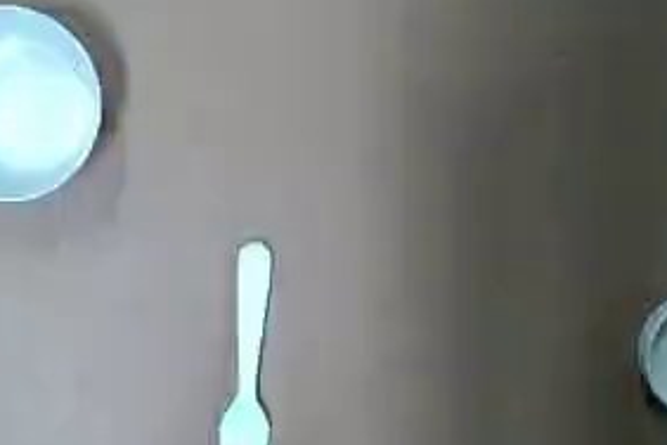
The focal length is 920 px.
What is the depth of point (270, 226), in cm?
61.4
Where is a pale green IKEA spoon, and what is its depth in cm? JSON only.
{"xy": [244, 420], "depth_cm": 62.6}
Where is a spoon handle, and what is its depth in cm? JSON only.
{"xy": [256, 261], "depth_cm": 61.5}
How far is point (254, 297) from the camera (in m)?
0.618
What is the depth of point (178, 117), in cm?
60.9
